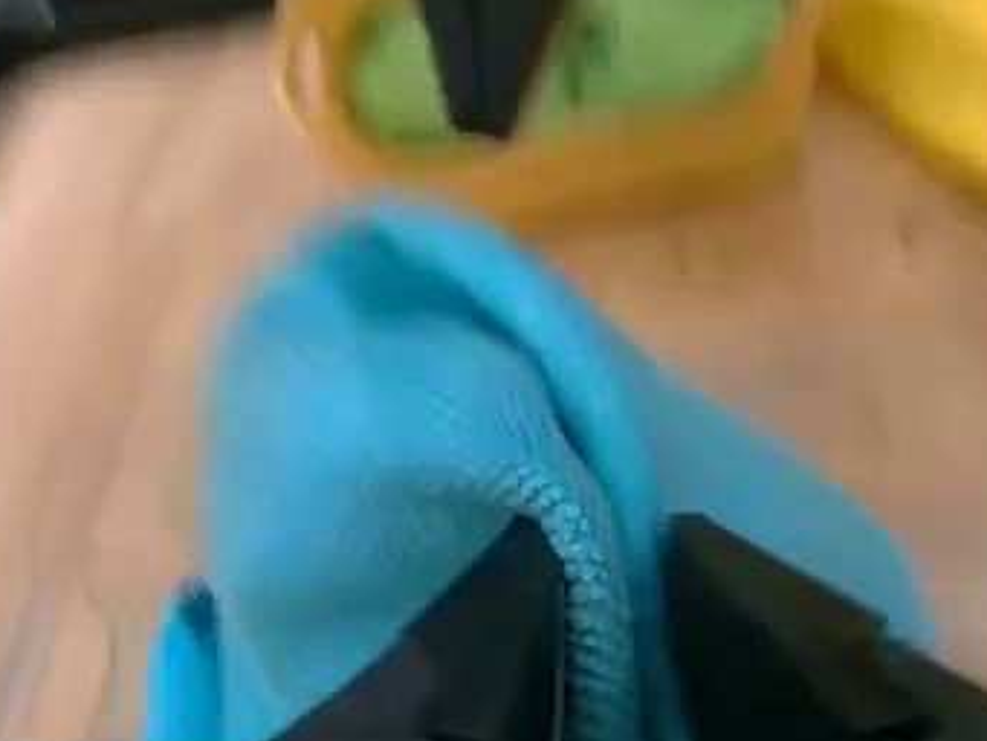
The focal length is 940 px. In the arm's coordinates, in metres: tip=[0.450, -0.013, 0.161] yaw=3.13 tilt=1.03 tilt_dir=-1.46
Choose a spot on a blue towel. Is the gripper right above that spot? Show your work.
Blue towel: at (586, 562)
Going straight down, the gripper lands at: (612, 575)
Error right in the image ≈ -0.001 m
Error up in the image ≈ -0.007 m
Image right, in the arm's axes = (cos(yaw), sin(yaw)) = (cos(3.13), sin(3.13)) = (-1.000, 0.012)
Image up, in the arm's axes = (-sin(yaw), cos(yaw)) = (-0.012, -1.000)
Move = error right × image right + error up × image up = -0.001 × (-1.000, 0.012) + (-0.007) × (-0.012, -1.000) = (0.001, 0.007) m
Goal = tip + move = (0.450, -0.013) + (0.001, 0.007) = (0.451, -0.006) m
Length of the move = √(0.001² + 0.007²) = 0.007 m
Lined up (within 0.02 m)? 0.007 < 0.02, so yes
